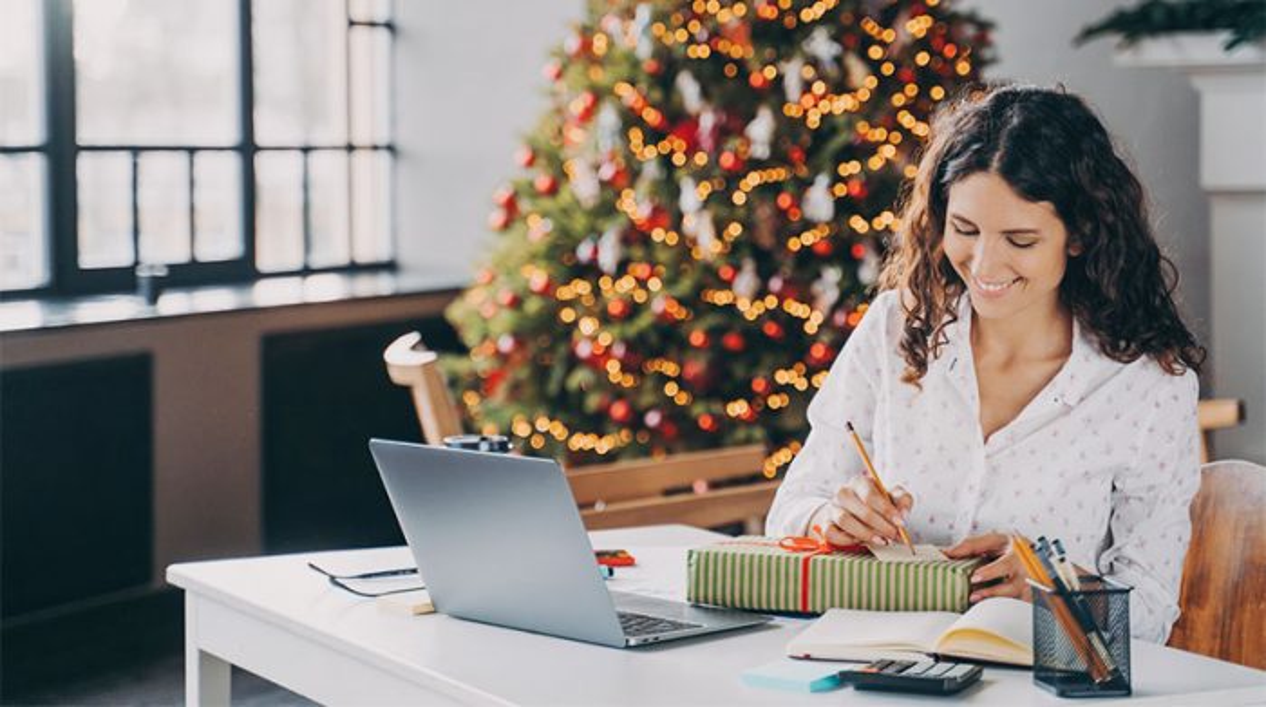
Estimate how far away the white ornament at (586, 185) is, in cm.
469.5
